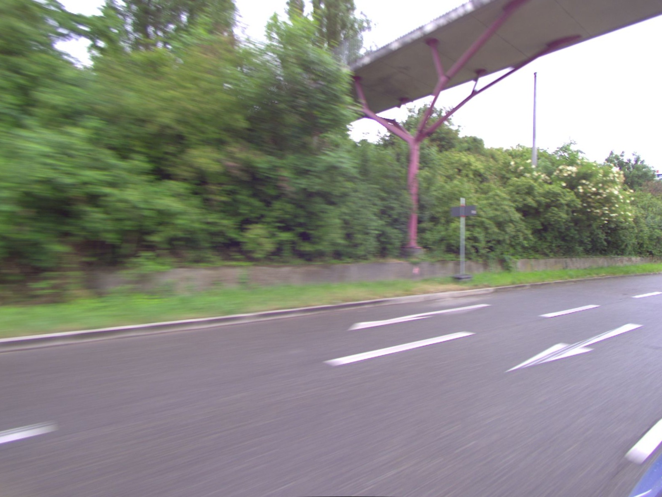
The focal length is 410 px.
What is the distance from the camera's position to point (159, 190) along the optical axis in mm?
10010

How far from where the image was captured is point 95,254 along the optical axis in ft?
33.7

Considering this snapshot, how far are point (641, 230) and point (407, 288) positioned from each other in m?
20.4

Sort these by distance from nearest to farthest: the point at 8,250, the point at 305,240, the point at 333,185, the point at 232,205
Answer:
the point at 8,250
the point at 232,205
the point at 333,185
the point at 305,240

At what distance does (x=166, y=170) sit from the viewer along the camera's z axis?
1091cm

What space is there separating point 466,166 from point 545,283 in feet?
24.6

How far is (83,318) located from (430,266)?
36.8 feet

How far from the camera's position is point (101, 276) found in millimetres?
9441

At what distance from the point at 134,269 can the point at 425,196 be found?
1042 centimetres

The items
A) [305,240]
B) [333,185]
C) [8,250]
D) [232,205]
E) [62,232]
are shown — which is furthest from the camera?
[305,240]

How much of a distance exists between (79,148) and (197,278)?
11.6 ft

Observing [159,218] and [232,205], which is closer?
[159,218]

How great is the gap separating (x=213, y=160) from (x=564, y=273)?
15132mm

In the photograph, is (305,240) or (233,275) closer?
(233,275)

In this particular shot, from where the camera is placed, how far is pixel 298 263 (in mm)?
11763

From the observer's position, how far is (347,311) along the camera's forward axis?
9389mm

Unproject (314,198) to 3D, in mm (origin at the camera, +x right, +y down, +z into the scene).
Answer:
(-462, -1421, 12110)

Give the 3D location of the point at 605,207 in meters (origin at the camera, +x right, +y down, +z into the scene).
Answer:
(13.54, -1.95, 19.63)

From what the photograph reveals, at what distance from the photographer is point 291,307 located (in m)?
8.99

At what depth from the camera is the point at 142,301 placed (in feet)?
26.6

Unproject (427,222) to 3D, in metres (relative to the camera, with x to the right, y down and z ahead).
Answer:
(3.80, -0.99, 15.98)

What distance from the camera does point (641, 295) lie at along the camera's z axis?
40.5ft

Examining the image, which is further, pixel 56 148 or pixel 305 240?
pixel 305 240
